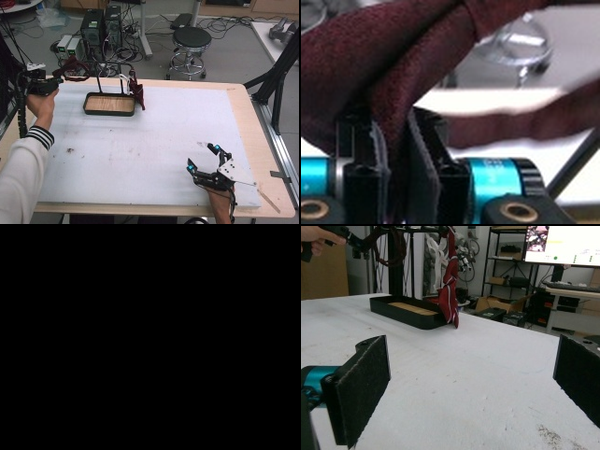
Query: If I'm looking through this camera, how far away is the spot at <412, 71>?
Result: 8.4 centimetres
Query: Work out how far the spot at <581, 217> is from the camera's viewpoint.
Result: 28.1 centimetres
Query: Which sits closer to the camera, the spot at <538, 28> or the spot at <485, 12>, in this frame?
Result: the spot at <485, 12>
Query: Determine the distance from the spot at <538, 28> to the spot at <498, 57>.
Result: 26.9 centimetres
Query: what is distance of the spot at <498, 57> to the camera
Result: 158.3 centimetres
Query: In the actual world, the spot at <479, 4> is how far from the spot at <485, 12>?
Result: 0.2 centimetres
Query: How far apart are the spot at <327, 16> and the spot at <412, 71> in real space, point to point?
Result: 154.5 centimetres
